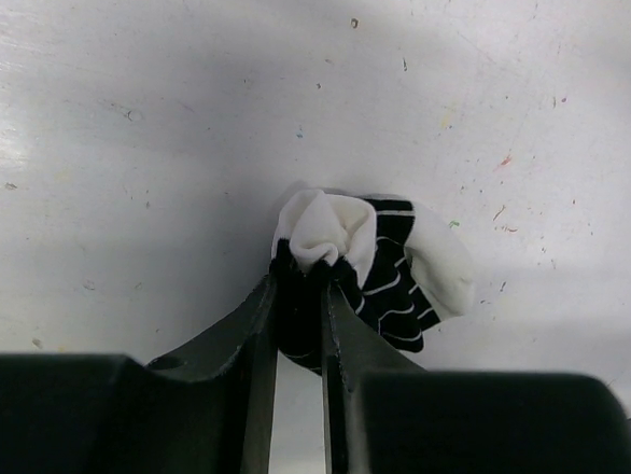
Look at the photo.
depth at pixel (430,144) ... 6.8 inches
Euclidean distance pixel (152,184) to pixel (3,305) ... 2.2 inches
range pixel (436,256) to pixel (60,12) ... 5.7 inches
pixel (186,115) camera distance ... 4.9 inches
